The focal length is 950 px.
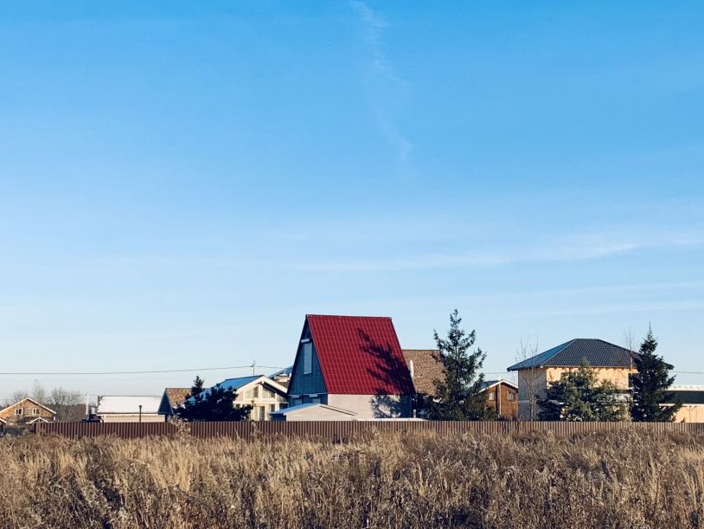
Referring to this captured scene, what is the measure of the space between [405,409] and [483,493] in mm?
30313

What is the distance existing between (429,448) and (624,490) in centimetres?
752

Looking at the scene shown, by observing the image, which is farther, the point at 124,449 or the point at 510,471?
the point at 124,449

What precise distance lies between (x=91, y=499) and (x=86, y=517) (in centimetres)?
36

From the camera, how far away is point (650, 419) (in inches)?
1434

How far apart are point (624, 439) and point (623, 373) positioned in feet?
108

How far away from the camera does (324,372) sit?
36588 millimetres

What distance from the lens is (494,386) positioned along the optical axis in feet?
145

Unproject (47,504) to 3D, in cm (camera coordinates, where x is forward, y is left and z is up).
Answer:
(661, 211, -167)

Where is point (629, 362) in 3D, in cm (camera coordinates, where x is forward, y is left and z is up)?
(4928, -1466, -525)

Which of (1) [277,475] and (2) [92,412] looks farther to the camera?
(2) [92,412]

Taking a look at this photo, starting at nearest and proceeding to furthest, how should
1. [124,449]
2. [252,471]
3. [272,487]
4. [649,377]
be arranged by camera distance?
[272,487], [252,471], [124,449], [649,377]

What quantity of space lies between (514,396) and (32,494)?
4338 cm

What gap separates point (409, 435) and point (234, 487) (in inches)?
448

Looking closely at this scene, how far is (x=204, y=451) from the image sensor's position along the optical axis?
1325 centimetres

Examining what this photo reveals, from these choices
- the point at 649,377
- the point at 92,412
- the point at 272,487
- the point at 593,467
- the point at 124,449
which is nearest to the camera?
the point at 272,487

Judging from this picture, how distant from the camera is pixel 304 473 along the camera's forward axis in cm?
795

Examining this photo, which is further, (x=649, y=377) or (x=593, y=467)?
(x=649, y=377)

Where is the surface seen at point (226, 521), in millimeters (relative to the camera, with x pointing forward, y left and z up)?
(5451, 720, -1490)

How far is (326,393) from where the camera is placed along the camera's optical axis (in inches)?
1439

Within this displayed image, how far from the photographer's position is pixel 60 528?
5.40m

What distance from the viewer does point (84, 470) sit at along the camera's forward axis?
9.43 meters

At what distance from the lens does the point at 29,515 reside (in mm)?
5941
